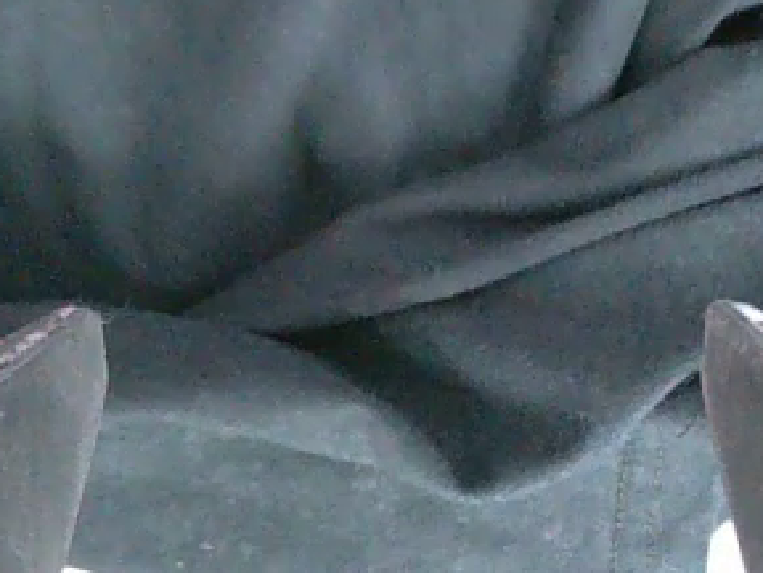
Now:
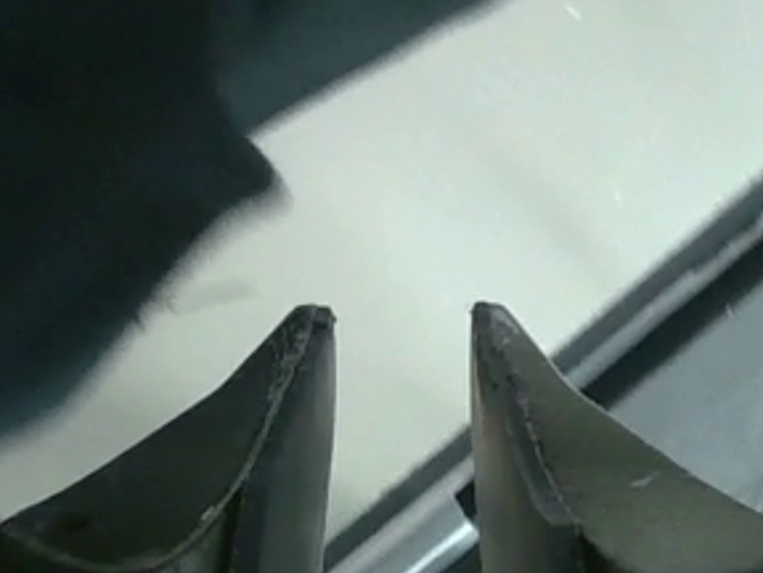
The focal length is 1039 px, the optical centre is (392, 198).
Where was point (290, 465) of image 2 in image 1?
on the gripper
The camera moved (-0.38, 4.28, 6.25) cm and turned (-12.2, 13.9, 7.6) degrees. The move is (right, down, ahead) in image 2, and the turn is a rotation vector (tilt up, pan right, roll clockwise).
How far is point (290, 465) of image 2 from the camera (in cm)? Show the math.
Same point in image 1: it moves with the camera, so can't triangulate
Estimated depth ≈ 9.3 cm
